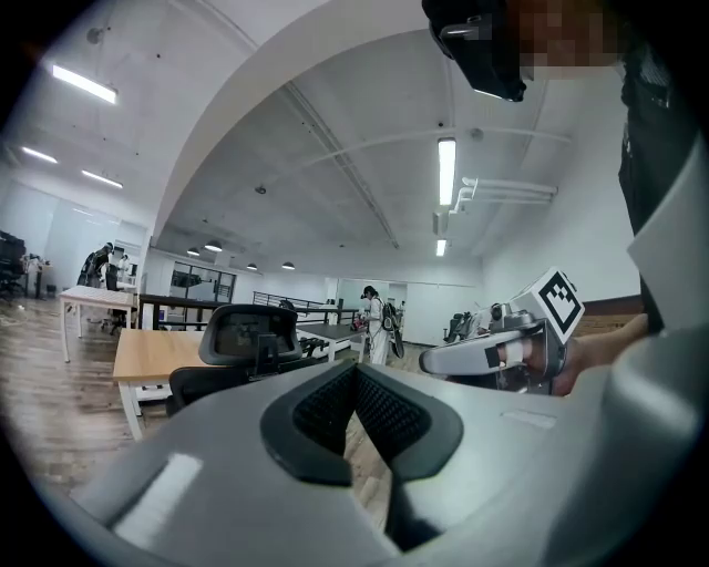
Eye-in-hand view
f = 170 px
[request] distance the point at x=225, y=166 and the black office chair seen at x=246, y=346
Tell me briefly.
[reply] I'd say 13.2 ft.
[request] The black office chair seen at x=246, y=346 or the point at x=453, y=177: which one is farther away from the camera? Tell me briefly.
[reply] The point at x=453, y=177 sits farther back.
[request] Tell me the distance from the viewpoint to the point at x=437, y=370. Tell me briefly.
[reply] About 0.5 ft from the camera.
[request] I need to know: is the point at x=412, y=261 over 15 ft from the camera? (Y/N)
[reply] Y
[request] The point at x=440, y=319 and the point at x=225, y=166: which of them is farther from the lens? Tell me briefly.
[reply] The point at x=440, y=319.
[request] Report the depth difference of the point at x=208, y=204 with respect to the point at x=473, y=185. Tell me briefly.
[reply] It's 6.9 ft deeper.
[request] Let me check the distance from the point at x=437, y=370 to the point at x=440, y=319. Tell me briefly.
[reply] Around 19.4 ft, point to point.
